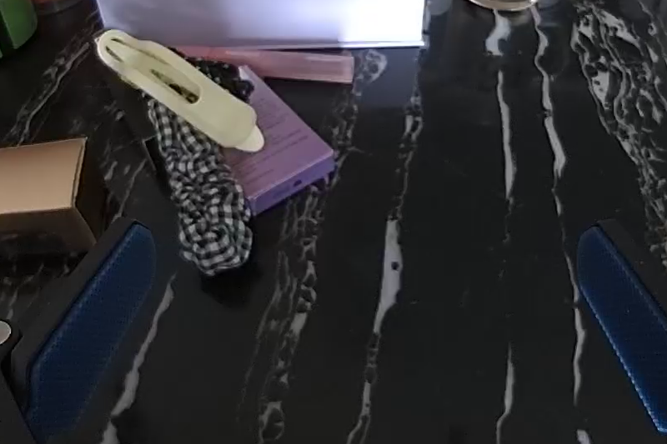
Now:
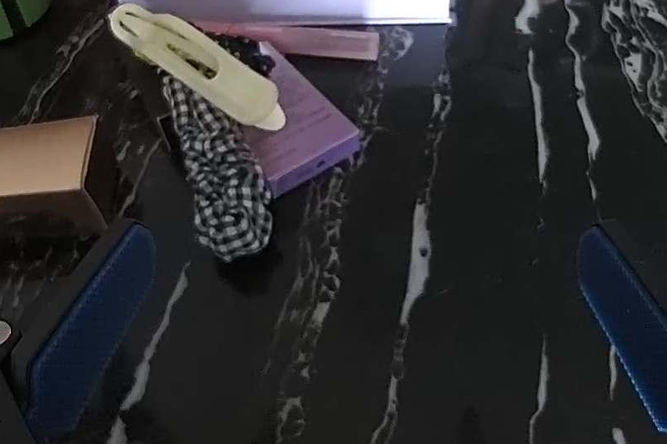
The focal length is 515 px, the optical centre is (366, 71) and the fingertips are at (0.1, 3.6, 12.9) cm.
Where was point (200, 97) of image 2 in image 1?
[183, 121]
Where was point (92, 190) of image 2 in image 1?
[82, 208]
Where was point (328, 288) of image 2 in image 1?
[305, 300]
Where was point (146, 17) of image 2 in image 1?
[130, 43]
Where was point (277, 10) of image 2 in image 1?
[255, 34]
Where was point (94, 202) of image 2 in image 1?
[84, 219]
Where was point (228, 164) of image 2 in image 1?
[209, 183]
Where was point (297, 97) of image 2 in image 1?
[274, 120]
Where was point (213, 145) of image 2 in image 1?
[196, 166]
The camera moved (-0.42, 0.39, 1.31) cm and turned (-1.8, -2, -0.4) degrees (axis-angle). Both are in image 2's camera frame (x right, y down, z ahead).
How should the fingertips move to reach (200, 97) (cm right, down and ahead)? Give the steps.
Match in image 1: (183, 121)
Lens distortion: small
Corrected for the turn = (183, 121) rotated by (1.8, 2, 0.4) degrees = (203, 103)
Disparity in y = 103 − 97 = 6 px, too small to triangulate
Depth ≈ 22.2 cm
Right of the camera ≈ -7.4 cm
Down from the camera ≈ 1.2 cm
Offset = (right, down, depth) − fingertips = (-7.4, 1.2, 22.2) − (0.1, 3.6, 12.9) = (-7.5, -2.4, 9.3) cm
Between the fingers? no
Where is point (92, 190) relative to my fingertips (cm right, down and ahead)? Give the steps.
Match in image 1: (82, 208)
Lens distortion: too large to triangulate
Depth ≈ 19.3 cm
Right of the camera ≈ -11.7 cm
Down from the camera ≈ 5.1 cm
Offset = (right, down, depth) − fingertips = (-11.7, 5.1, 19.3) − (0.1, 3.6, 12.9) = (-11.8, 1.5, 6.4) cm
Between the fingers? no
